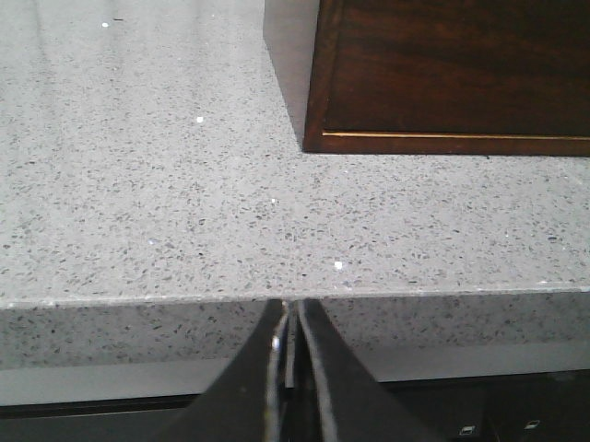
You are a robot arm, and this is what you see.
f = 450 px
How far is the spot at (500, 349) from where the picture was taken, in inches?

Somewhere near 8.7 in.

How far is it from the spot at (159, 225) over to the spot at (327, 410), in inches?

The distance is about 6.6 in.

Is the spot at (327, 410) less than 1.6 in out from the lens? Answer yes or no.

no

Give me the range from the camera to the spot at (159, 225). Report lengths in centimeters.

I'd say 22.0 cm.

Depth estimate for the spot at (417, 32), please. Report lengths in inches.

The depth is 10.0 in.

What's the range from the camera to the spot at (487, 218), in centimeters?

24.6 cm, roughly.

